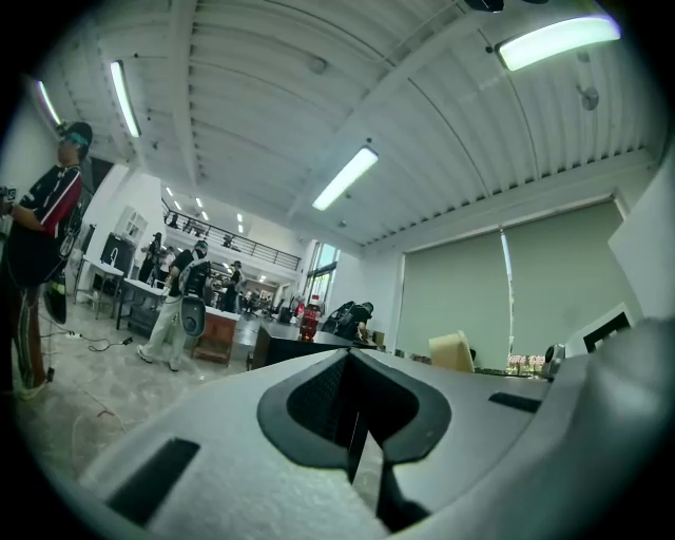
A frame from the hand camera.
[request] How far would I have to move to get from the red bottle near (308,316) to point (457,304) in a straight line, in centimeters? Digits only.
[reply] 226.4
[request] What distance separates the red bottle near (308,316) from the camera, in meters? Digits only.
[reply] 0.527
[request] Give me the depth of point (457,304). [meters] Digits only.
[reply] 1.939
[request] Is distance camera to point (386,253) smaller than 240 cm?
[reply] nope
